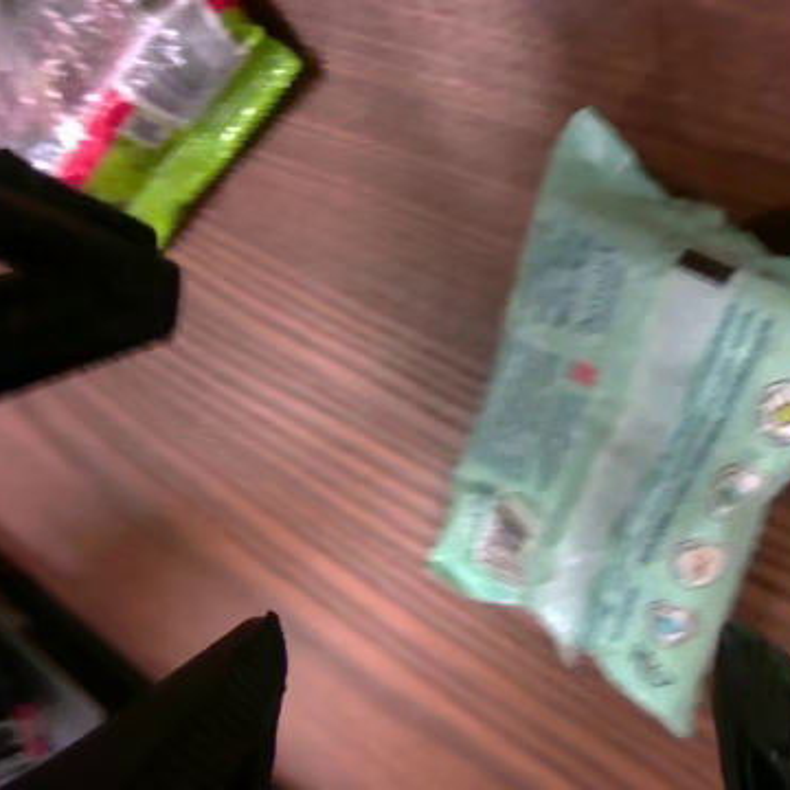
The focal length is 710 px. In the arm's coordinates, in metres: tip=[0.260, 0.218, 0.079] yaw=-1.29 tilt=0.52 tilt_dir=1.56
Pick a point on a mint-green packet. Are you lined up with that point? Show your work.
Mint-green packet: at (683, 380)
Going straight down, the gripper lands at: (645, 485)
Gap right in the image: about 0.007 m
Gap up in the image: about 0.024 m
Image right, in the arm's axes = (cos(yaw), sin(yaw)) = (cos(-1.29), sin(-1.29)) = (0.277, -0.961)
Image up, in the arm's axes = (-sin(yaw), cos(yaw)) = (0.961, 0.277)
Move = gap right * image right + gap up * image up = 0.007 * (0.277, -0.961) + 0.024 * (0.961, 0.277) = (0.025, 0.000) m
New position = tip + move = (0.260, 0.218) + (0.025, 0.000) = (0.285, 0.218) m
Length of the move = sqrt(0.025^2 + 0.000^2) = 0.025 m
Lined up (within 0.02 m)? 0.025 >= 0.02, so no
